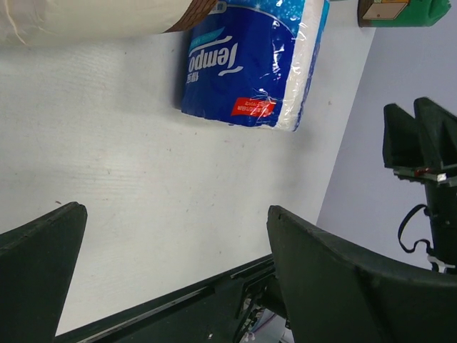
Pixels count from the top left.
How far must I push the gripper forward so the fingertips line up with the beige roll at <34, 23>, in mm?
37mm.
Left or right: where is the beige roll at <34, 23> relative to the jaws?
Left.
